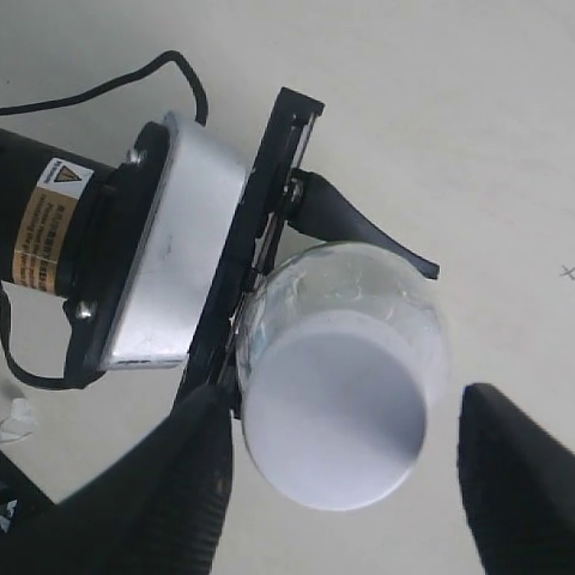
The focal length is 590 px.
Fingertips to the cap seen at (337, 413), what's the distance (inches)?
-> 0.2 in
